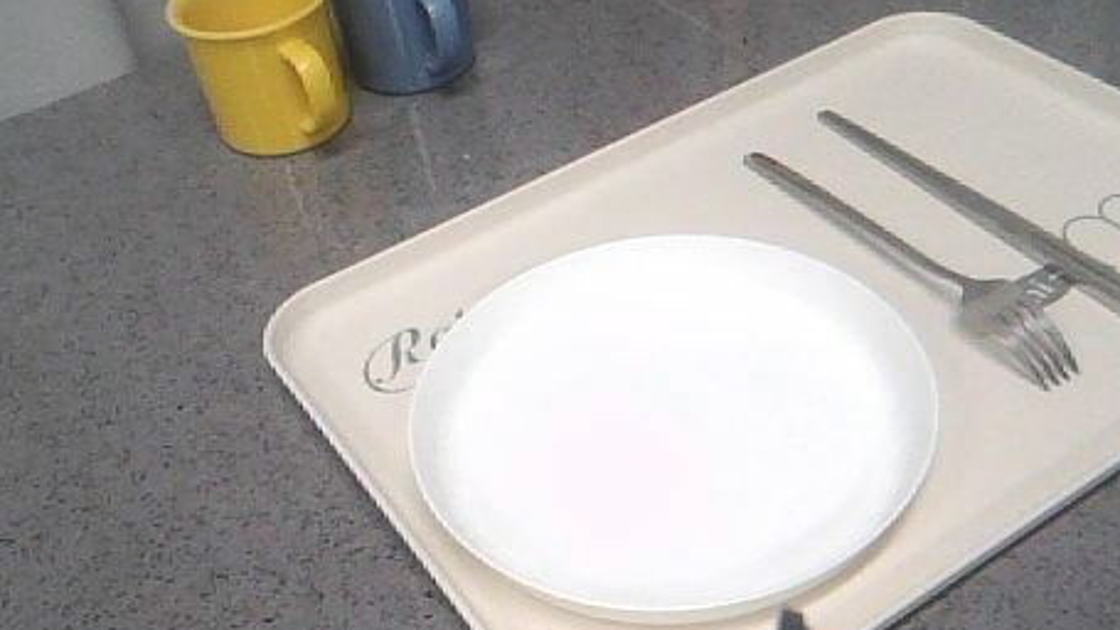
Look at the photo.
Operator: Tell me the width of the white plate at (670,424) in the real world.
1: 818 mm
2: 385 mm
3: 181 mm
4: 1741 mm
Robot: 3
